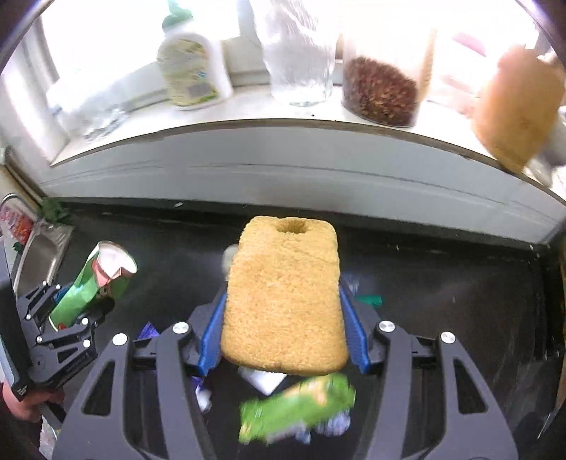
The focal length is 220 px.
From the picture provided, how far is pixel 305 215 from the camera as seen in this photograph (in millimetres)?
284

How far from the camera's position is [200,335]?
2.80 inches

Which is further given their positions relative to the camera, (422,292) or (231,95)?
(422,292)

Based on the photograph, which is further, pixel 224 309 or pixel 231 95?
pixel 231 95

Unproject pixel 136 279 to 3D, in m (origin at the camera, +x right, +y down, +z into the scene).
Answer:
(-0.250, 0.080, 0.298)

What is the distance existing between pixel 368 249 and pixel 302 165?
155 millimetres

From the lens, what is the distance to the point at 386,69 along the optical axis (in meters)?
0.141

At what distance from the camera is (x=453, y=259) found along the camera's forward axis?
0.871 ft

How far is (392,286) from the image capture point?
262 millimetres

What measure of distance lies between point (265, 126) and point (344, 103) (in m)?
0.080

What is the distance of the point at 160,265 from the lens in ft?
1.007

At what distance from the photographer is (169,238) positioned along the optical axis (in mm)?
332

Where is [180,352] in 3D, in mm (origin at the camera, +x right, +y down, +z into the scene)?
(-36, 42, 60)

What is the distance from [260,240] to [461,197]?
24.4cm

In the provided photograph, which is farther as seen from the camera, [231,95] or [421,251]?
[421,251]

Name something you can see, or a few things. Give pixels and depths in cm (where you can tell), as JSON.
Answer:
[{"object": "clear jar", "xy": [301, 64]}, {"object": "yellow sponge", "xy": [283, 294], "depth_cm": 10.4}, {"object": "plastic bottle", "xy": [191, 71], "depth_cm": 16.1}]

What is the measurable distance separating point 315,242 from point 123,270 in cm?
19.6

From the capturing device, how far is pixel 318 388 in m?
0.175
